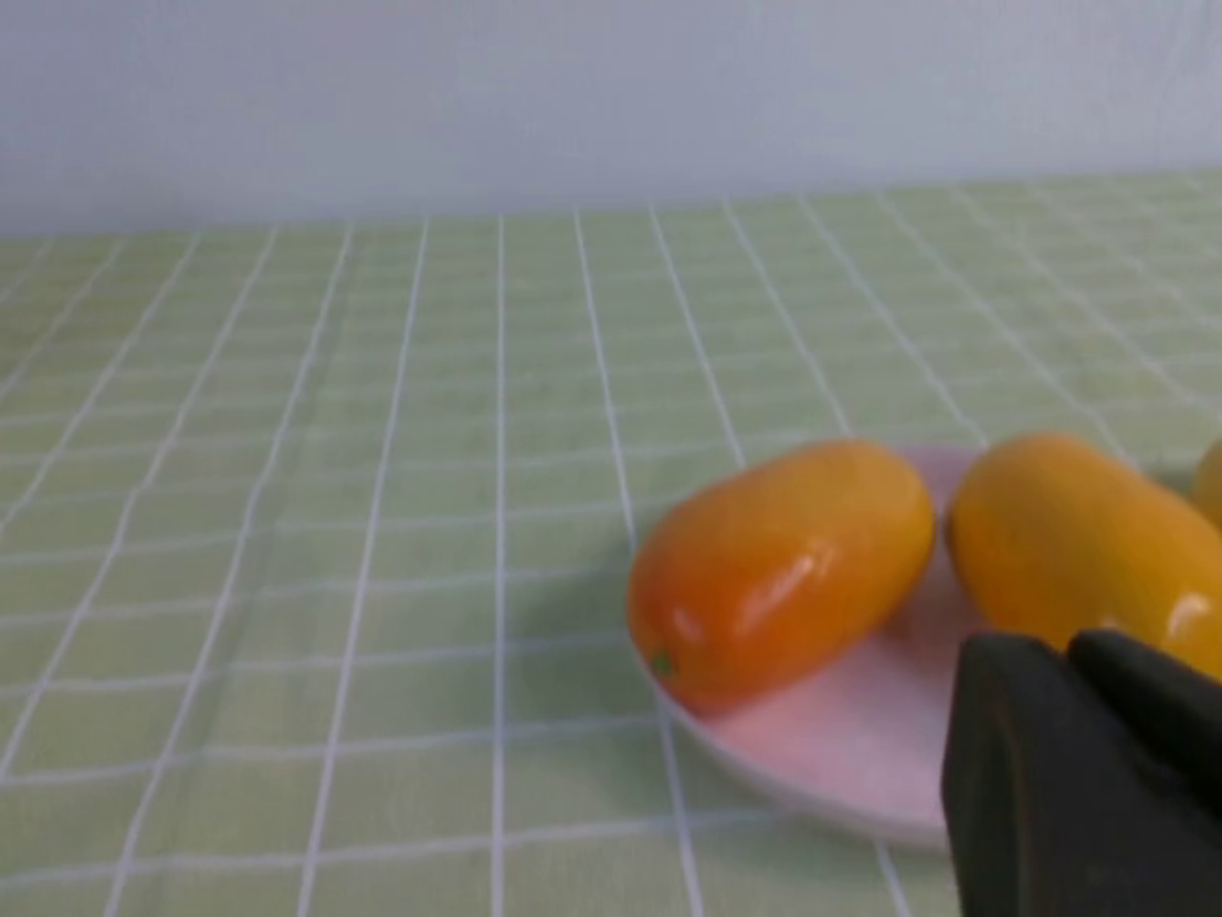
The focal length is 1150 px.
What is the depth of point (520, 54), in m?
0.689
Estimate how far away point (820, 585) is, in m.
0.311
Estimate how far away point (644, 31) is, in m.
0.684
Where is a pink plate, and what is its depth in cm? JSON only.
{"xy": [842, 746], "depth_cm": 32.1}
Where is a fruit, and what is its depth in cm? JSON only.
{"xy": [778, 564], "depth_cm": 31.0}
